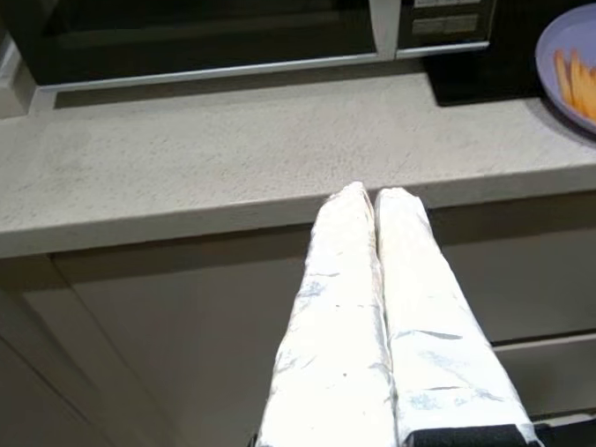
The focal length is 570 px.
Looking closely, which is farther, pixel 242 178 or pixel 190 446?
pixel 190 446

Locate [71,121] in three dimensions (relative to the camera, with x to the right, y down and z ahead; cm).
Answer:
(-25.0, -11.3, 64.6)

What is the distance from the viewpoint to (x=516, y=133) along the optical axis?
0.57 metres

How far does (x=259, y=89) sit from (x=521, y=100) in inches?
11.14

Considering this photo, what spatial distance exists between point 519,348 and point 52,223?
2.271 ft

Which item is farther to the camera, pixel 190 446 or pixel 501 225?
pixel 190 446

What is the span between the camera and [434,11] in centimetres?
58.0

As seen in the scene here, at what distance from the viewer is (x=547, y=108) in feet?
1.93

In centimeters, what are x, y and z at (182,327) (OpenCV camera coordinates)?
(-14.8, 13.4, 73.8)

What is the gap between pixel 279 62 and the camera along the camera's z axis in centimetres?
61.6

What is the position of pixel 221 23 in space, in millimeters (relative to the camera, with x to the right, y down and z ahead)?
(-76, -199, 581)

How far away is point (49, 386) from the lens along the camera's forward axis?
0.74m

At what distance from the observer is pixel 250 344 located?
2.570ft

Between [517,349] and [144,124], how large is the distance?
64.0 centimetres

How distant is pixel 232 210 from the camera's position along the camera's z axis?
0.55 metres

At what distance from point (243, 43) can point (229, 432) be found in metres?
0.72

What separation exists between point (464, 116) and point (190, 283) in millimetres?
350

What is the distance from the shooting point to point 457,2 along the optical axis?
0.57 meters

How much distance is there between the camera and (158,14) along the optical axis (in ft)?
1.87

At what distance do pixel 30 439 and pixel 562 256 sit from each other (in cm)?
66.4

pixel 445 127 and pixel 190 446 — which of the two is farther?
pixel 190 446
